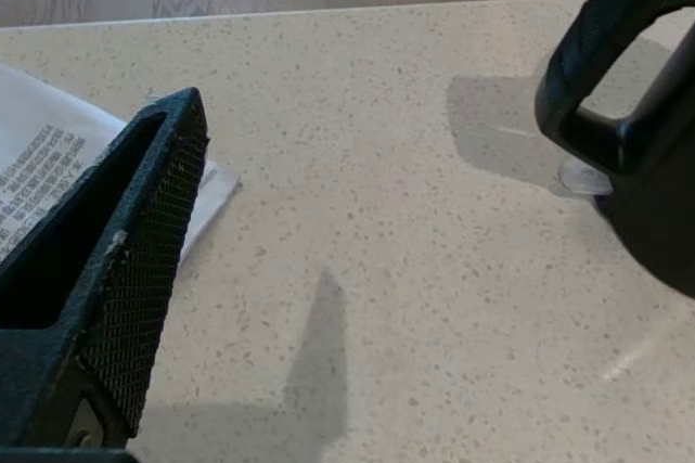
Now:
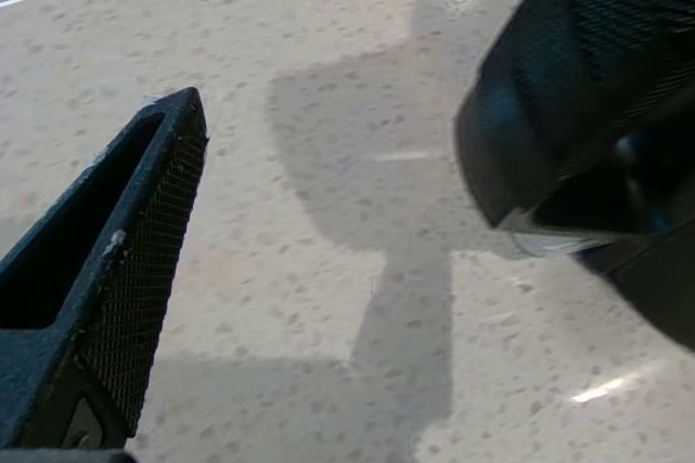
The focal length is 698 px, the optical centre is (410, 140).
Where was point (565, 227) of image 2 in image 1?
[579, 151]
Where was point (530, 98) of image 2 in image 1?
[563, 64]
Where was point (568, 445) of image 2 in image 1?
[562, 291]
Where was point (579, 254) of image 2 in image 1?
[597, 203]
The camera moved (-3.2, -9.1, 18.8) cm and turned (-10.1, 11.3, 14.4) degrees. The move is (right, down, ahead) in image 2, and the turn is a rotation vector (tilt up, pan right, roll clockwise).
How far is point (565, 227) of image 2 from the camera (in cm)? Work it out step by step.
Same point in image 1: (579, 151)
Lens distortion: small
Corrected for the turn = (579, 151) rotated by (10.1, -11.3, -14.4) degrees = (423, 4)
Shift in y = 4 - 227 = -223 px
Pixels from centre = 4 - 140 = -136 px
Depth = (focal length * move down - pixels from centre * move ahead) / shift = (698 * (-9.1) - (-136) * 18.8) / (-223) = (-6351.8 - (-2556.8)) / (-223) = -3795 / (-223) = 17.0 cm
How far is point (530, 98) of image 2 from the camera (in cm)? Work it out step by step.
Same point in image 1: (563, 64)
Lens distortion: small
Corrected for the turn = (563, 64) rotated by (10.1, -11.3, -14.4) degrees = (388, -80)
Shift in y = -80 - 98 = -178 px
Pixels from centre = -80 - 140 = -220 px
Depth = (focal length * move down - pixels from centre * move ahead) / shift = (698 * (-9.1) - (-220) * 18.8) / (-178) = (-6351.8 - (-4136)) / (-178) = -2215.8 / (-178) = 12.4 cm
